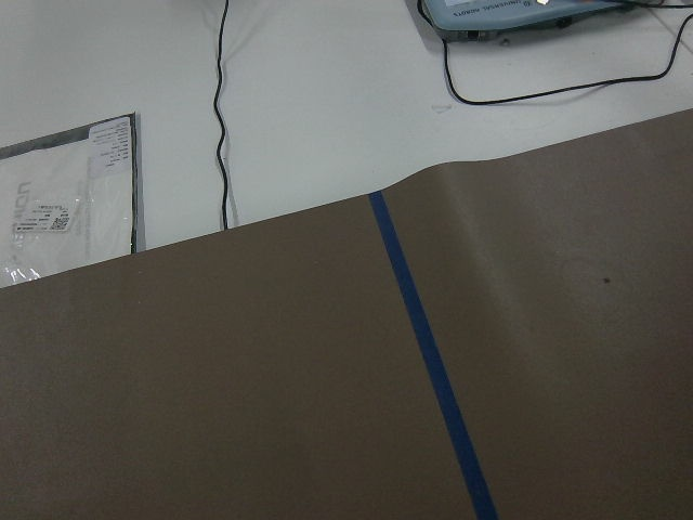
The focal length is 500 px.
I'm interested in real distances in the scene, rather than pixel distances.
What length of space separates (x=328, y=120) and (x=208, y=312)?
0.311m

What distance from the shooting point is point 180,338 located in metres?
0.333

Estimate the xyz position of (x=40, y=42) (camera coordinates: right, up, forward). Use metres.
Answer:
(-0.434, 0.312, 0.710)

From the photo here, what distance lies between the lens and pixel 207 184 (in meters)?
0.542

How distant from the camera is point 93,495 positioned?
0.287 meters

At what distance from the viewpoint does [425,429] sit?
0.284 meters

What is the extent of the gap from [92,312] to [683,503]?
1.214ft

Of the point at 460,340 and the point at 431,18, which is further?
the point at 431,18

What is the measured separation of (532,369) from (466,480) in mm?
74

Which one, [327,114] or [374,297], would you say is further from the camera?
[327,114]

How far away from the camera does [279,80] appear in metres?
0.615

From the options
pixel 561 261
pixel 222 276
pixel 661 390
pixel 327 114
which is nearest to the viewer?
pixel 661 390

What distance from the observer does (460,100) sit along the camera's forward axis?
56.5cm

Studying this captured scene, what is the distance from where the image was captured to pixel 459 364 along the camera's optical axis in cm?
30.0

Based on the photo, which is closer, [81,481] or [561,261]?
[81,481]

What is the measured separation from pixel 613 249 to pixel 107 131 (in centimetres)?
54.9

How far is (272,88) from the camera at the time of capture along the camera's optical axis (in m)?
0.610

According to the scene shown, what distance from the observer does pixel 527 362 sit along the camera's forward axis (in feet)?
0.970

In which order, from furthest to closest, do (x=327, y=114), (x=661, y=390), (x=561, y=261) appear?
1. (x=327, y=114)
2. (x=561, y=261)
3. (x=661, y=390)

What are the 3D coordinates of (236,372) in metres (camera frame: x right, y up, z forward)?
(-0.069, -0.068, 0.316)

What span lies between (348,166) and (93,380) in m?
0.321

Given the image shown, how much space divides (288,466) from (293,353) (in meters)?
0.067

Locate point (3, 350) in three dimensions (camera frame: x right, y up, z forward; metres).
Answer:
(-0.236, -0.060, 0.344)
